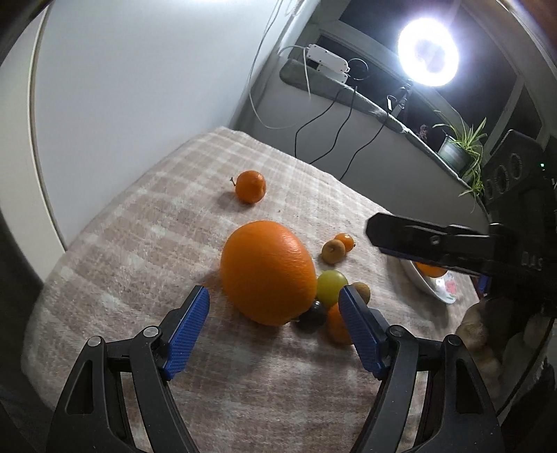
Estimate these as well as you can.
In this image, is the large orange at (267, 271) narrower than 0.025 m? Yes or no?
Answer:
No.
How far off is the cloth at (260, 389) from whoever took this picture?
Answer:
0.113 m.
